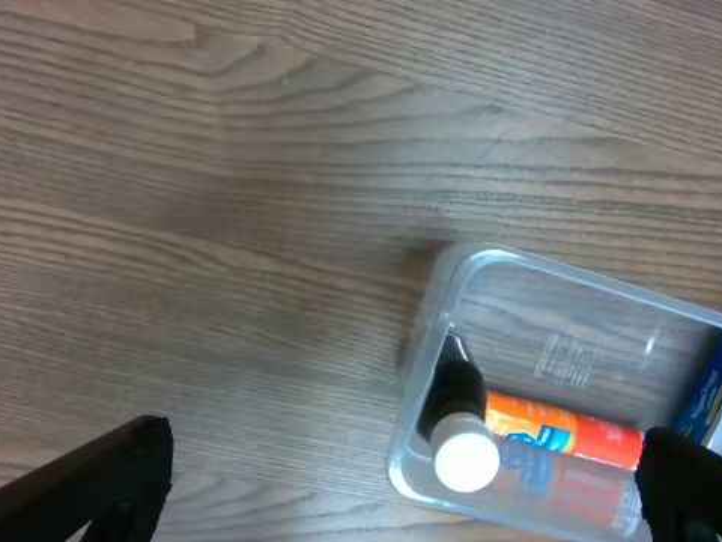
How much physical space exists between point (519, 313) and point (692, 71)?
0.19 meters

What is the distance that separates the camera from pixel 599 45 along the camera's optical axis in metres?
0.29

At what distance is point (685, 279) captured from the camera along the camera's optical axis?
0.32 meters

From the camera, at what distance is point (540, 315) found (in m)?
0.32

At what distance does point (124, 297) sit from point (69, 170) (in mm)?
82

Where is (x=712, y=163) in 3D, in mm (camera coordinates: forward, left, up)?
(301, -232, 71)

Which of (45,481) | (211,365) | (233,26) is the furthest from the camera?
(211,365)

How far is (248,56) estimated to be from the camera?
293 millimetres

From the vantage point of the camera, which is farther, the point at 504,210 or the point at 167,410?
the point at 167,410

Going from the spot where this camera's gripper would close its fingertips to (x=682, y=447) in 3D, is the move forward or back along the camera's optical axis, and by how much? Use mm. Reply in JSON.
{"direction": "back", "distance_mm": 17}

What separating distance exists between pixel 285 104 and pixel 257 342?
15.1 cm

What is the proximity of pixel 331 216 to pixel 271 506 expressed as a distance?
0.690ft

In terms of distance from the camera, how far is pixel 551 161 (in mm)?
302

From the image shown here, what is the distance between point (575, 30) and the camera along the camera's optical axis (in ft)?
0.94

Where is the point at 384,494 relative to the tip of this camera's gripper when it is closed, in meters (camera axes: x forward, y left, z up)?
(0.254, -0.009, -0.126)

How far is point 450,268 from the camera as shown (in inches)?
12.45

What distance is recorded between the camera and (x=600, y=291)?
0.32m

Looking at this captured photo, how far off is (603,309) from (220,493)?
0.29 m

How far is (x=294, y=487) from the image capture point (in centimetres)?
34.8

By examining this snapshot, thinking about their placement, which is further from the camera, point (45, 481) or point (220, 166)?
point (220, 166)

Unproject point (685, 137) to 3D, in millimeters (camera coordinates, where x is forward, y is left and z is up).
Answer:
(298, -211, 87)

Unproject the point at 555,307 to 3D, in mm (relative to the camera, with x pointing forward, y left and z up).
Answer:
(321, -132, -25)

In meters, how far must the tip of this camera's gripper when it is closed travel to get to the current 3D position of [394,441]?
0.15

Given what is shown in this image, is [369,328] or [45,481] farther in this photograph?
[369,328]

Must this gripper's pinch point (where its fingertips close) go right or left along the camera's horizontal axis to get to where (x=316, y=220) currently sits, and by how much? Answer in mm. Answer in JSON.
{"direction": "left", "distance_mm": 35}

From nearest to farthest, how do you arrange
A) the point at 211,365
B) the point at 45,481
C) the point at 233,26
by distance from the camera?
the point at 45,481, the point at 233,26, the point at 211,365

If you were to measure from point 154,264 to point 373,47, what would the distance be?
189 millimetres
